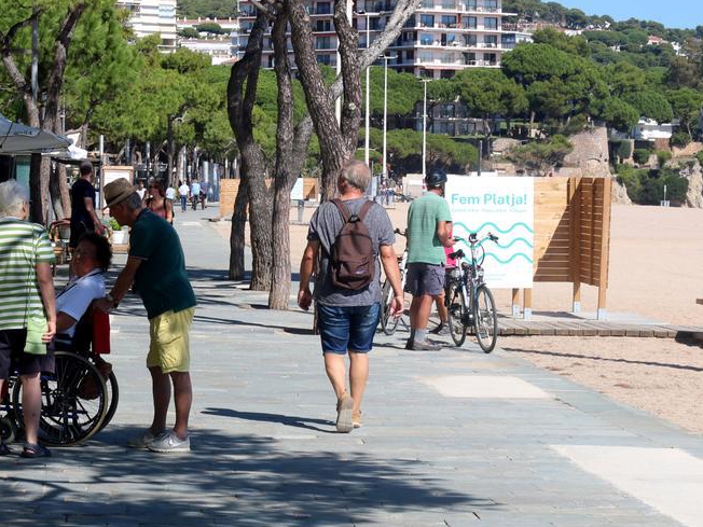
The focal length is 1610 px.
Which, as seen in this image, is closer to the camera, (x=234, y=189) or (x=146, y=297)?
(x=146, y=297)

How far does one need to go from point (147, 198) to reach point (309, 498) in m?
13.1

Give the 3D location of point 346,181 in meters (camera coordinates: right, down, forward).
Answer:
(-0.03, -0.48, 9.53)

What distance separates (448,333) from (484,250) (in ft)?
5.71

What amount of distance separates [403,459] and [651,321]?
1027 cm

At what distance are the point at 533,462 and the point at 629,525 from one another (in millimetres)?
1547

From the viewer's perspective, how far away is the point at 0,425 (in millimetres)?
8334

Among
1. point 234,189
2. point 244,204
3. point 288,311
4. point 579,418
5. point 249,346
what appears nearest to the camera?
point 579,418

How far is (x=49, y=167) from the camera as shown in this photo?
3321 centimetres

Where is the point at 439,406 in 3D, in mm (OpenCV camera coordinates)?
(567, 927, 10484)

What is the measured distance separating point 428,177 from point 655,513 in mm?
7596

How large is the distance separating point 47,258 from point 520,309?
1144cm

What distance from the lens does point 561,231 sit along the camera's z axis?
18539 millimetres

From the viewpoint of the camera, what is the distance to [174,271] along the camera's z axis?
843 cm

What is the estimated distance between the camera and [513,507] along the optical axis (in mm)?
7153

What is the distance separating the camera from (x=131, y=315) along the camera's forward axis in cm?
1745

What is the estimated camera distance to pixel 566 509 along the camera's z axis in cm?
713

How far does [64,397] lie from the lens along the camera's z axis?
8394mm

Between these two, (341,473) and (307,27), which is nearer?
(341,473)

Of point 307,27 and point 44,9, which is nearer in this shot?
point 307,27

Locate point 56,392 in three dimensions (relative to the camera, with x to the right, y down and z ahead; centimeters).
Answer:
(-155, 68, 841)

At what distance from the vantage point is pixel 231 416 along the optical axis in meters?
9.79

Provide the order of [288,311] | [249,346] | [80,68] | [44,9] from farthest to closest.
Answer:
1. [80,68]
2. [44,9]
3. [288,311]
4. [249,346]
